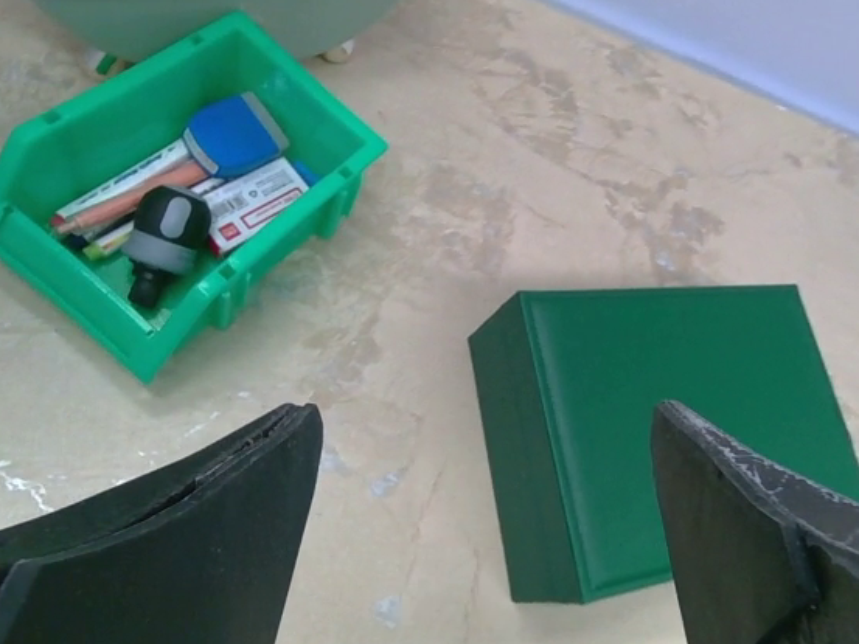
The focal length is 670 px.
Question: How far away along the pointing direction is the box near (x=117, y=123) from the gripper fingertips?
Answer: Approximately 9.1 in.

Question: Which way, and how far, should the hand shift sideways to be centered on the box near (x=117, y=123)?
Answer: 8.2 in to the left.

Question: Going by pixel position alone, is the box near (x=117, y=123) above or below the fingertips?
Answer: Above.

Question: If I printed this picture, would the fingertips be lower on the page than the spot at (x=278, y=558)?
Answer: No.

